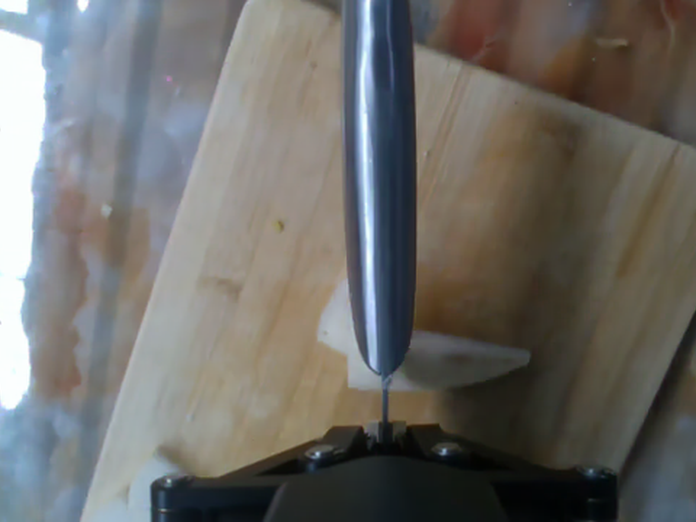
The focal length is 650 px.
Question: Can you tell how far the surface at (150, 361) is from the camera? Answer in centimetres.
Answer: 31.4 cm

Question: Looking at this photo, what's the depth of the surface at (659, 161)? Answer in centimetres.
Answer: 27.9 cm

Question: Range to the surface at (399, 384)? Answer in centimetres.
Answer: 29.7 cm

Question: How far is the surface at (659, 161) from the surface at (105, 184)? Answer in centimetres.
Answer: 25.4 cm

Question: Find the depth of the surface at (197, 415). Answer in centimetres.
Answer: 31.6 cm

